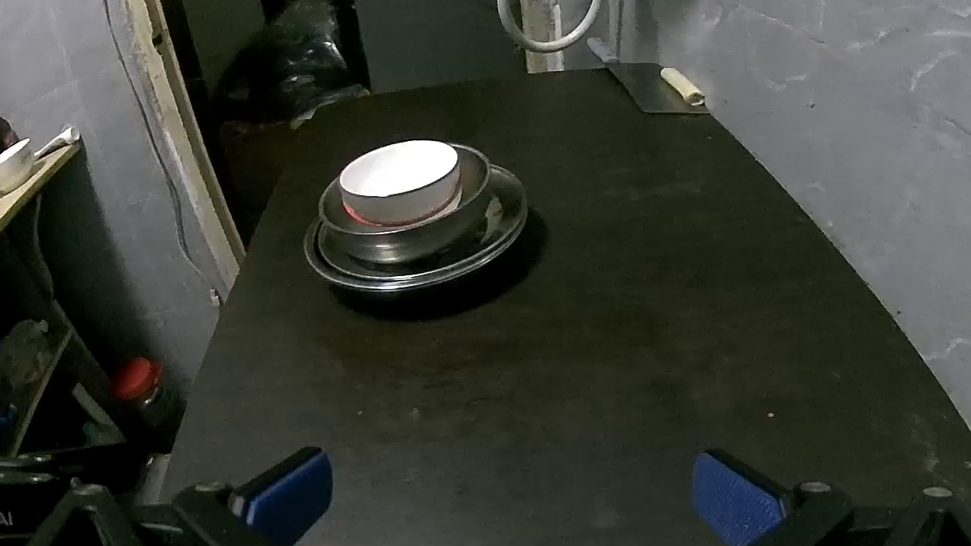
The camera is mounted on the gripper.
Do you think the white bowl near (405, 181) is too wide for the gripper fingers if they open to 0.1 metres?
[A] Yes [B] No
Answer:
B
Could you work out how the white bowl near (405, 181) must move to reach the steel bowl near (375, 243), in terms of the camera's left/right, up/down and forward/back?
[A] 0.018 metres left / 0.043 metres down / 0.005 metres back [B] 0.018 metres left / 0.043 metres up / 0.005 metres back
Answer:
A
